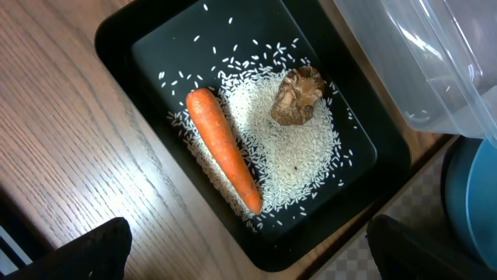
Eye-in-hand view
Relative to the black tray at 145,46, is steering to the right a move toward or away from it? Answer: away from
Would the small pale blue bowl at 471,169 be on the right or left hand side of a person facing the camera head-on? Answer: left
